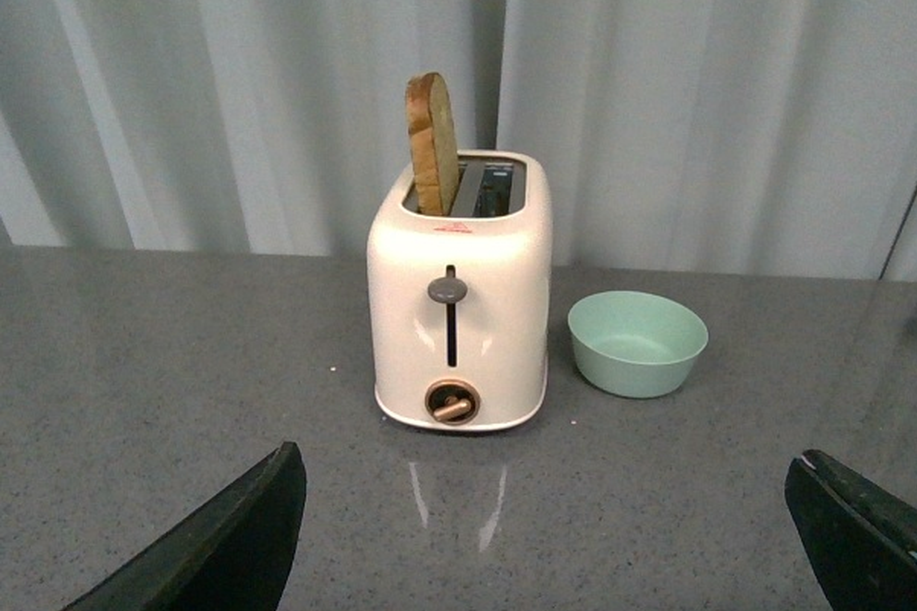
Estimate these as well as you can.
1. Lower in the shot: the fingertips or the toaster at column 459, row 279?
the fingertips
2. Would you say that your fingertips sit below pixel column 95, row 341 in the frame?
yes
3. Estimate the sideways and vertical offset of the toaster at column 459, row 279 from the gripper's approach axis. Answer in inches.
1.0 to the left, then 3.5 down
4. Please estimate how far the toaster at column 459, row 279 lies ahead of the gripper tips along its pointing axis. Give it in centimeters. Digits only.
27.1
